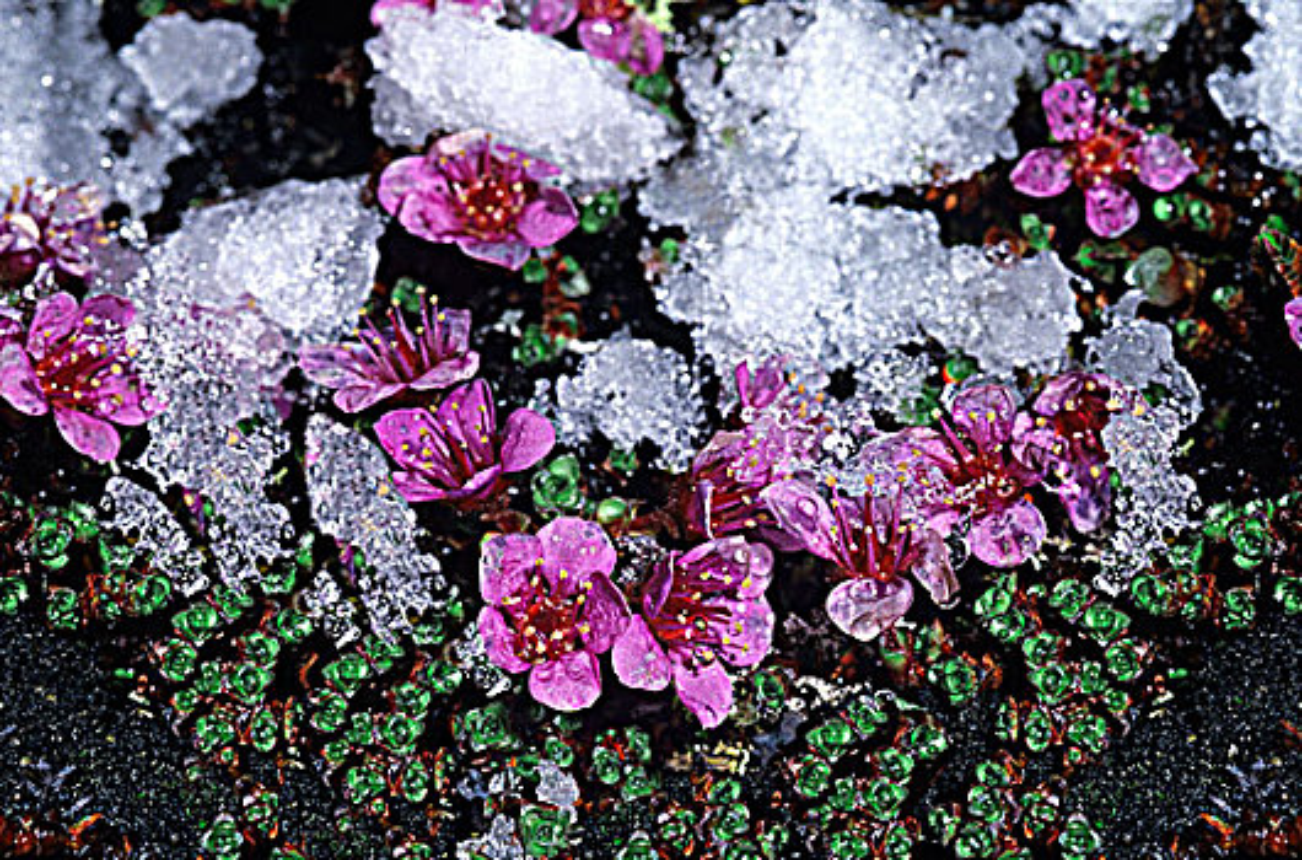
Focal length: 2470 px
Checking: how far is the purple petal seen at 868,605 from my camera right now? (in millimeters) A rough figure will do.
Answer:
~166 mm
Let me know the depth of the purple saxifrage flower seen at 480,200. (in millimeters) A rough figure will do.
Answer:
~178 mm
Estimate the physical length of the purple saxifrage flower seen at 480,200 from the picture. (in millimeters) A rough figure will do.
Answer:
~15 mm
